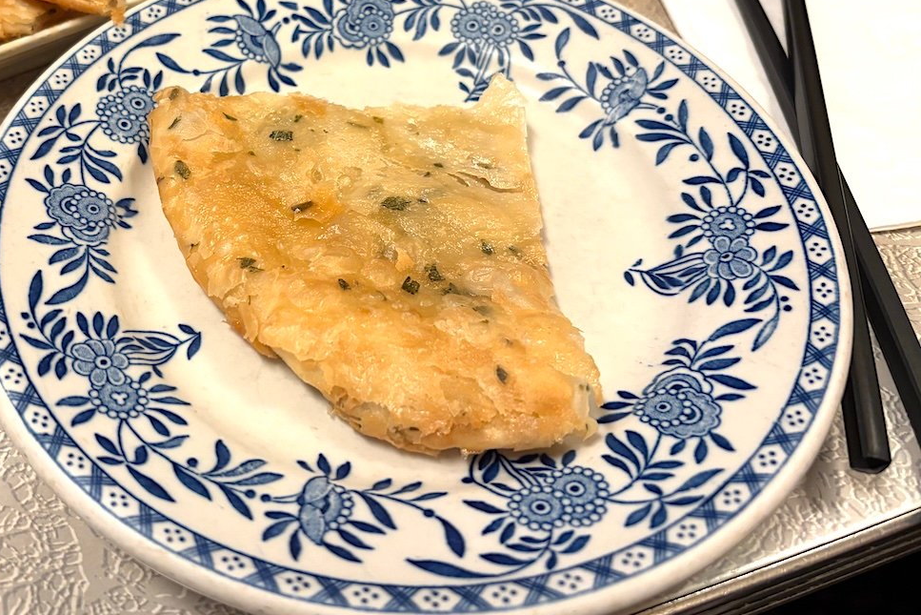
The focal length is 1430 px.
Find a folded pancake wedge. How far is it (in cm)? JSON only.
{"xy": [381, 260], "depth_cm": 38.0}
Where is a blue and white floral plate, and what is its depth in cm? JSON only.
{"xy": [271, 452], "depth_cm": 35.4}
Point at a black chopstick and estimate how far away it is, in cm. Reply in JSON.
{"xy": [824, 167], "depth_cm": 43.0}
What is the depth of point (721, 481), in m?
0.335
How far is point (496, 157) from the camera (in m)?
0.420
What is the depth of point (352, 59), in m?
0.468
